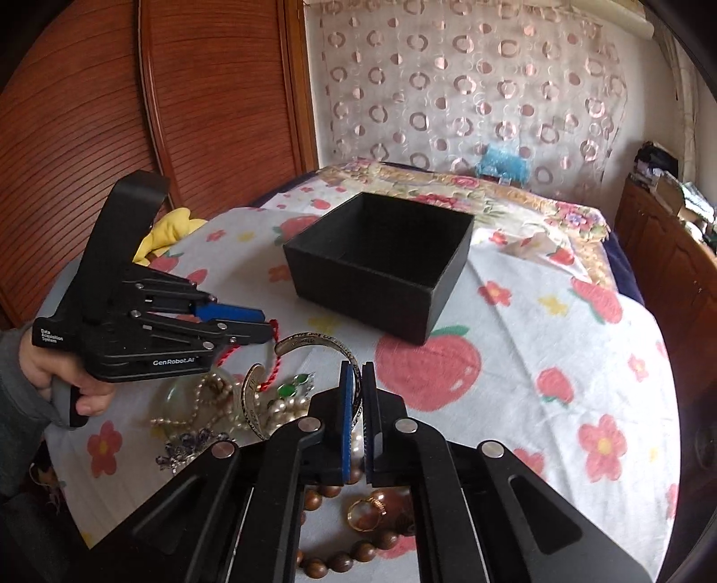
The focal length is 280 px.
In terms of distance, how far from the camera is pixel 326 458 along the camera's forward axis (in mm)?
69

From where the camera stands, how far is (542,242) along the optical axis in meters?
0.642

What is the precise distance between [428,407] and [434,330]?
6.8 centimetres

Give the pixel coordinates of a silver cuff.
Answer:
(314,339)

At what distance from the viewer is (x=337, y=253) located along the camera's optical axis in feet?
0.932

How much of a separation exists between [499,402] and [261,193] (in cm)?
122.2

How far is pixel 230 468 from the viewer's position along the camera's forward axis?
5.7 centimetres

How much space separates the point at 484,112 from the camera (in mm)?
1406

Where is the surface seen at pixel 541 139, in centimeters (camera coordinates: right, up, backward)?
(124.9, 110.5, -131.5)

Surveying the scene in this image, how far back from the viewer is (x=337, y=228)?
0.271m

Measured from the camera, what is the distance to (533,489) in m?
0.046

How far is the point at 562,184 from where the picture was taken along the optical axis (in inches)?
54.91

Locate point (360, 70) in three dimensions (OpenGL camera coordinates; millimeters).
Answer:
(23, 1725, -1520)

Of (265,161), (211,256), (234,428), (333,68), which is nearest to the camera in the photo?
(234,428)

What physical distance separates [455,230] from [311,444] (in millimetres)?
235

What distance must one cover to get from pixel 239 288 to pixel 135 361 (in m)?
0.173

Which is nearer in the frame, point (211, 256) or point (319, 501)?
point (319, 501)

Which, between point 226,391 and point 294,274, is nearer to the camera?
point 226,391
